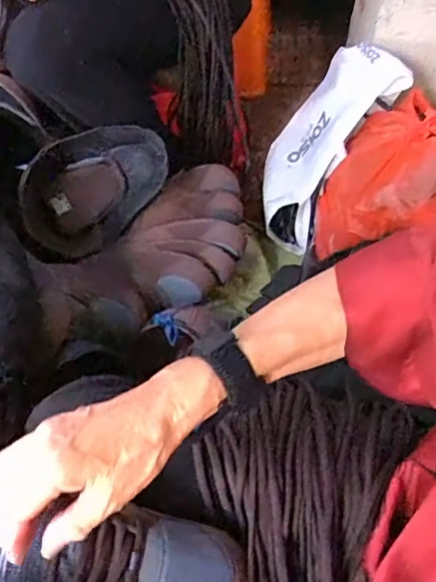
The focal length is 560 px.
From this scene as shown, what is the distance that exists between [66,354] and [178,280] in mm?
240

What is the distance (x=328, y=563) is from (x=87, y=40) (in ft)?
2.52

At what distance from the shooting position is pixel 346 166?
908mm

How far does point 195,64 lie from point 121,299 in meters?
0.40

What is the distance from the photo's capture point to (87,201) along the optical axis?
34.23 inches

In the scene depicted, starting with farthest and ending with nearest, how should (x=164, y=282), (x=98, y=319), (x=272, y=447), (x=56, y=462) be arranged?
(x=164, y=282)
(x=98, y=319)
(x=272, y=447)
(x=56, y=462)

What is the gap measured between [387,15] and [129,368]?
68.9cm

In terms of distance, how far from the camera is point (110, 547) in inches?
14.87

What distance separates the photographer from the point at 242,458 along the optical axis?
0.43 meters

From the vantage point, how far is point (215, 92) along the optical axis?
966 mm

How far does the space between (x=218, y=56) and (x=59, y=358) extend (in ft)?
1.83

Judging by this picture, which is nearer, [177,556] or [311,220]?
[177,556]

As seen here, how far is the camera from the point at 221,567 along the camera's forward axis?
378 millimetres

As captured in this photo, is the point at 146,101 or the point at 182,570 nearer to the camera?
the point at 182,570

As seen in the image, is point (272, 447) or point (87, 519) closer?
point (87, 519)

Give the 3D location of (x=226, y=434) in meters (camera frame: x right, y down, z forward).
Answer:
(0.007, 0.111, 0.438)

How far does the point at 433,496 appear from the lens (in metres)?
0.38

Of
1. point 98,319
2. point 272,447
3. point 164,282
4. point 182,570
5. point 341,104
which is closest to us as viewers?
point 182,570

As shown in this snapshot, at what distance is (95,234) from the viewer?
34.58 inches

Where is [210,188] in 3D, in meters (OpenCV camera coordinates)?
(-0.013, -0.169, 0.916)

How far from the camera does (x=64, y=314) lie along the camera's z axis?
695 mm

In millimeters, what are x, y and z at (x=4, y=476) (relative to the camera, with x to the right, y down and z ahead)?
(-126, 110, 341)

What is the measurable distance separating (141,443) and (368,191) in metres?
0.64
